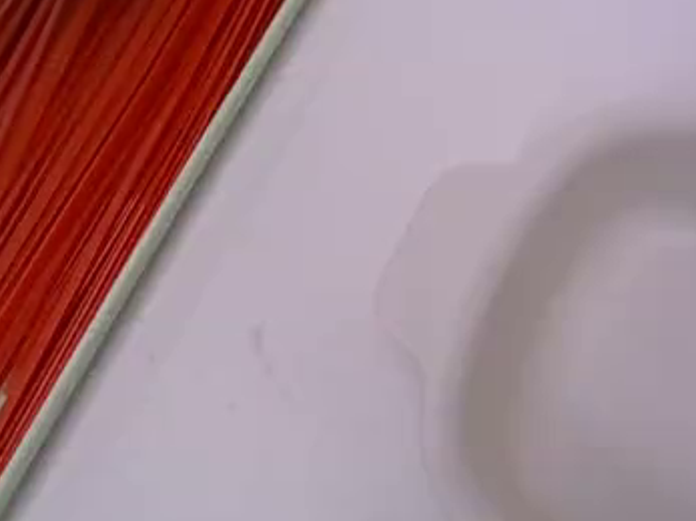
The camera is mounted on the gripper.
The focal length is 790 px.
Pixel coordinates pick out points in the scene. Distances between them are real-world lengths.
Between the spot at x=145, y=231 and the spot at x=201, y=341, the distance is 4.6 cm.
Of the spot at x=201, y=341 and the spot at x=692, y=191, the one sitting further away is the spot at x=201, y=341.
The image puts the spot at x=368, y=439 at a depth of 24.9 cm.
The depth of the spot at x=145, y=231 is 28.5 cm.
From the viewpoint of this photo, the spot at x=374, y=283 is 26.8 cm away.
